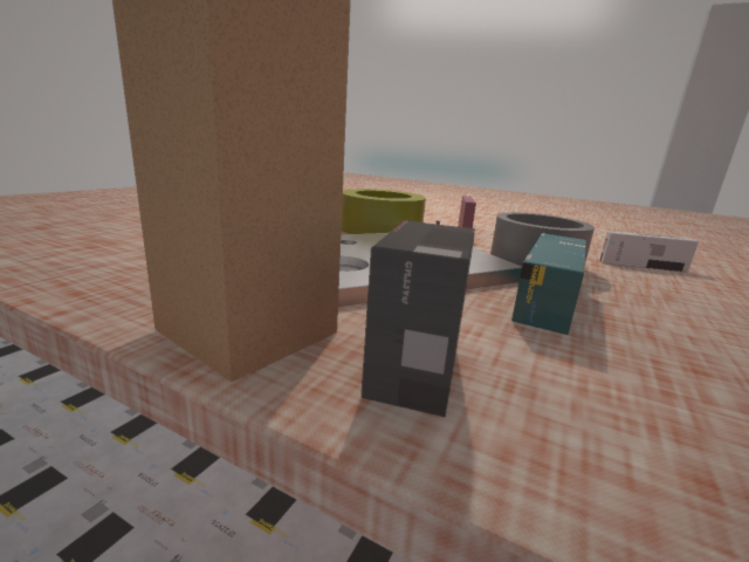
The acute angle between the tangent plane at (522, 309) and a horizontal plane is 90 degrees.
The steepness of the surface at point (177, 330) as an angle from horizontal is 90 degrees.
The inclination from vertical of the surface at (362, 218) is 0 degrees.
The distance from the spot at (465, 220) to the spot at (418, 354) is 37 centimetres.
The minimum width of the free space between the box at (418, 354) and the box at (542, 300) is 7 centimetres.
